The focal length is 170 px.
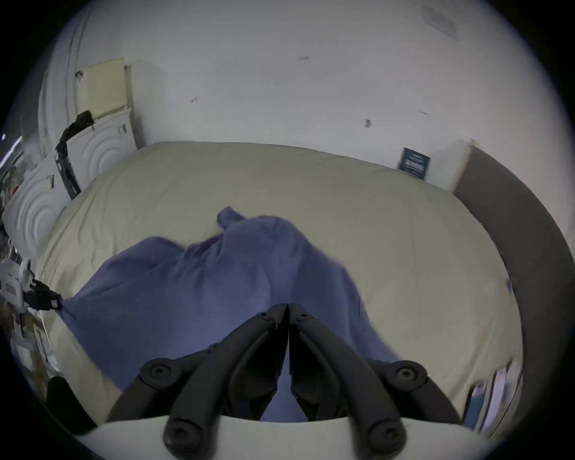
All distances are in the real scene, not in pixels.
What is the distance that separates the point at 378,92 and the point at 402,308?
2.796 feet

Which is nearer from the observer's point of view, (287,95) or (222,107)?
(287,95)

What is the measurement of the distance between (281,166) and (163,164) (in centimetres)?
53.7

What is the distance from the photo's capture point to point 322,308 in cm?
21.5

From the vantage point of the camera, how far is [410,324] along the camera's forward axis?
0.200 meters

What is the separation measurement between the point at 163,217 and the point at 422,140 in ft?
3.621

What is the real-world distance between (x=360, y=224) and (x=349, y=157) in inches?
22.85

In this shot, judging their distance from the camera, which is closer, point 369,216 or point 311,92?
point 369,216

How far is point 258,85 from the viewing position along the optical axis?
63.2cm

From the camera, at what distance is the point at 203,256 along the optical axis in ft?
0.832

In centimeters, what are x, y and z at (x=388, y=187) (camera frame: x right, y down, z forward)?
(35.8, -15.1, 52.1)

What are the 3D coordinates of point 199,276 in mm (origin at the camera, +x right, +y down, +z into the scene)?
(-134, 69, 230)

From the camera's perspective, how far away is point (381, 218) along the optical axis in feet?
1.267

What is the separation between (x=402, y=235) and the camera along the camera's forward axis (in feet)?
1.135

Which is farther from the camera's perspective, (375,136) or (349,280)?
(375,136)

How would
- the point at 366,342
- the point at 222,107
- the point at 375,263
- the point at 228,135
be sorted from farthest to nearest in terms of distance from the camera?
the point at 228,135 → the point at 222,107 → the point at 375,263 → the point at 366,342

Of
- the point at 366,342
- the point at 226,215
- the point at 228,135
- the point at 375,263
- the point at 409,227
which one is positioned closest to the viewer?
the point at 366,342

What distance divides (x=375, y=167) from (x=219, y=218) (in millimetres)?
679

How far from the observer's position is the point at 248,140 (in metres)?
0.841

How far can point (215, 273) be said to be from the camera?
0.232 meters

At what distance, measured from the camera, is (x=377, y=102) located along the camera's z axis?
0.569 m

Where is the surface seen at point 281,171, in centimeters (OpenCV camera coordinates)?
(-2.1, -19.5, 53.9)

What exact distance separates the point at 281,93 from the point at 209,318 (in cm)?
90.0
